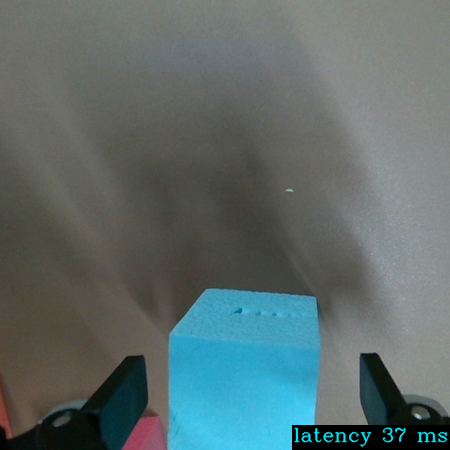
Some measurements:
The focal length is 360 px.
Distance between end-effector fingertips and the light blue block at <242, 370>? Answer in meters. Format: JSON {"result_m": 0.035}
